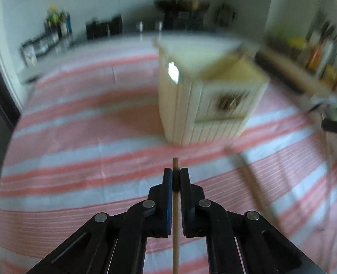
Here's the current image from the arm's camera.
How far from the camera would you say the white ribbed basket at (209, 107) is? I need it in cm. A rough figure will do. 21 centimetres.
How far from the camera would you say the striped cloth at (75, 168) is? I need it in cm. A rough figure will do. 23 centimetres.
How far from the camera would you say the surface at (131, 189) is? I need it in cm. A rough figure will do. 22 centimetres.
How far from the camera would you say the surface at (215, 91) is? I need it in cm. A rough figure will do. 19 centimetres.
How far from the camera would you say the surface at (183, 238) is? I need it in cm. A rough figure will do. 18 centimetres.
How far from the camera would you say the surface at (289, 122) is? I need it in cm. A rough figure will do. 33 centimetres.
